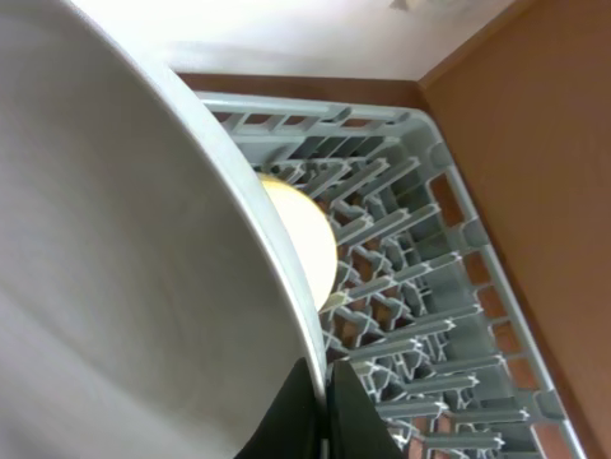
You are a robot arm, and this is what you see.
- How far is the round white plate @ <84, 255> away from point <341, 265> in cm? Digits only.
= 30.1
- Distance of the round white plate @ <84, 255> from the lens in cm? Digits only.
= 13.8
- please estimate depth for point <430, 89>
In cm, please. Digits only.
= 70.7
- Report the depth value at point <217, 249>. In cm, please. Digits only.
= 11.7
